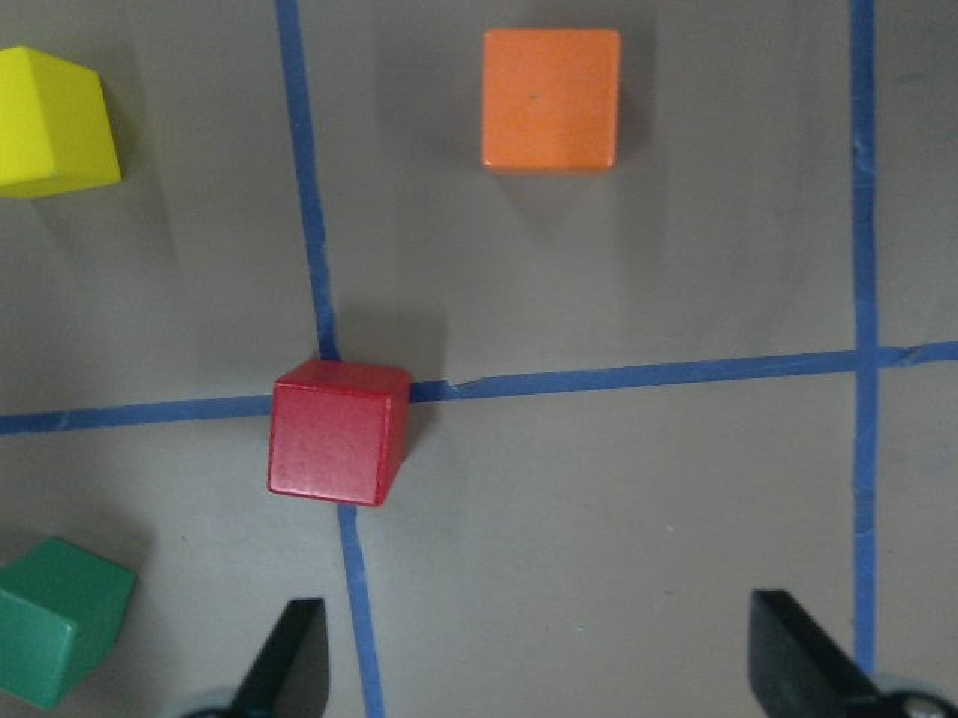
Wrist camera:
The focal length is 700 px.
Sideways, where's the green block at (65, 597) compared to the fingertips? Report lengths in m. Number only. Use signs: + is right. -0.209
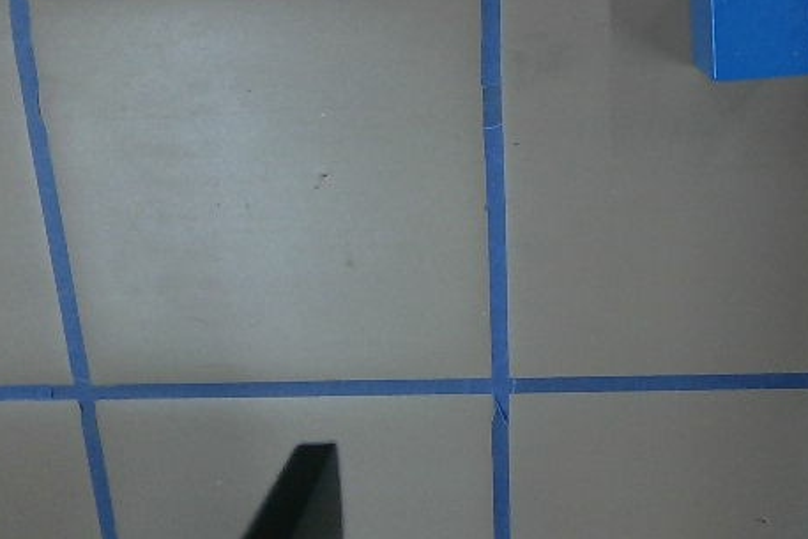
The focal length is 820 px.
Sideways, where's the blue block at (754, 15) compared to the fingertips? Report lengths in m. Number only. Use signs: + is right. 0.092
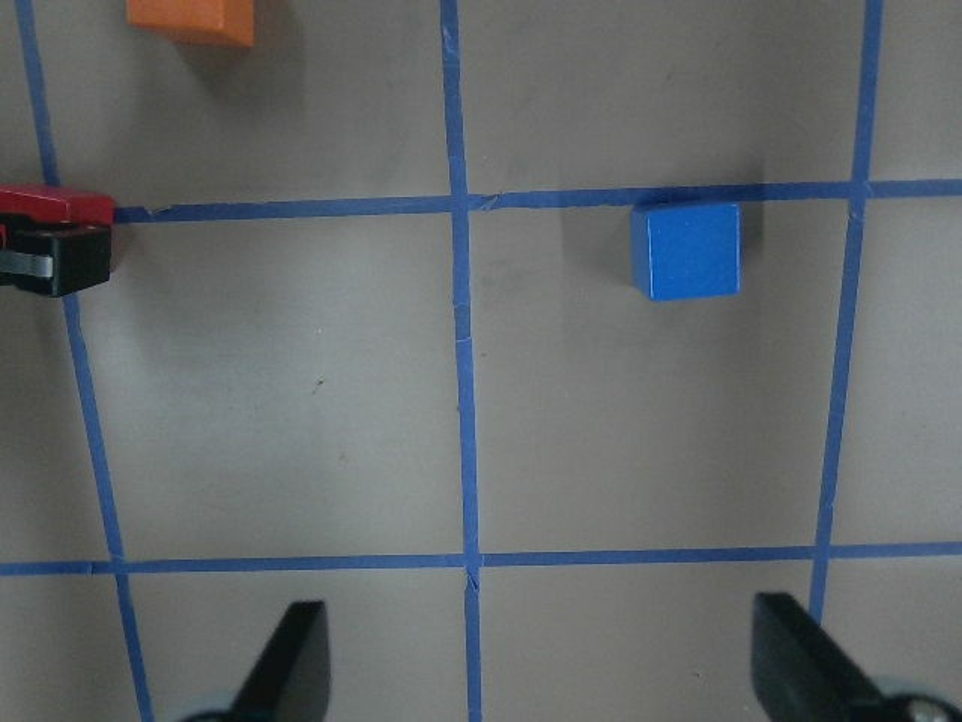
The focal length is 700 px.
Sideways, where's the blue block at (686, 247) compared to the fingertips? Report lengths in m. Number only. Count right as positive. 0.094
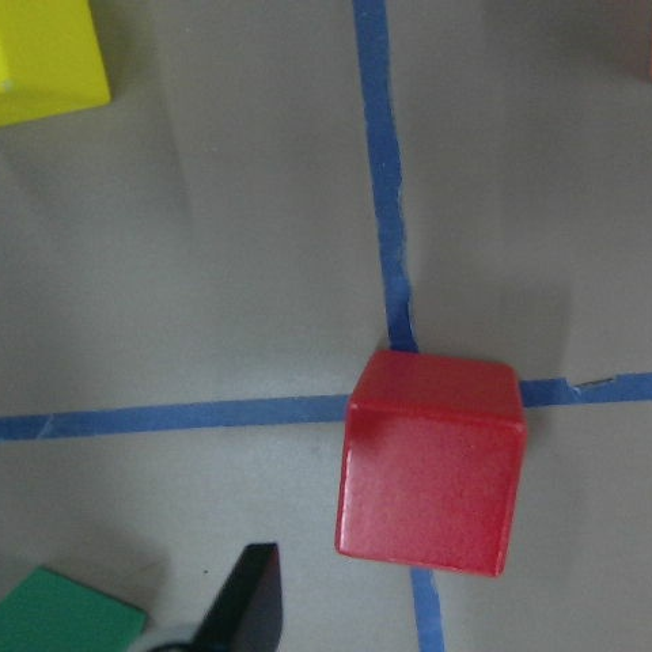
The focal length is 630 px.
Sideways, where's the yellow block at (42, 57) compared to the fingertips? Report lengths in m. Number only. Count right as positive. -0.115
